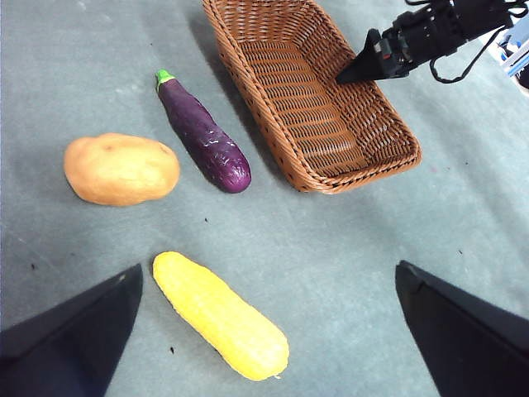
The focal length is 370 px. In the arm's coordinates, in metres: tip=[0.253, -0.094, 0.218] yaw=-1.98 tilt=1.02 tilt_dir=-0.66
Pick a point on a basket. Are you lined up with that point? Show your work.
Basket: at (355, 177)
Spot straight below the gripper: (171, 377)
Gap right in the image ≈ 0.148 m
Gap up in the image ≈ 0.185 m
Image right, in the arm's axes = (cos(yaw), sin(yaw)) = (cos(-1.98), sin(-1.98)) = (-0.398, -0.917)
Image up, in the arm's axes = (-sin(yaw), cos(yaw)) = (0.917, -0.398)
Move = gap right · image right + gap up · image up = 0.148 · (-0.398, -0.917) + 0.185 · (0.917, -0.398) = (0.111, -0.209) m
Target = tip + move = (0.253, -0.094) + (0.111, -0.209) = (0.364, -0.303) m
Length of the move = √(0.111² + (-0.209)²) = 0.237 m
Lined up (within 0.02 m)? 0.237 ≥ 0.02, so no
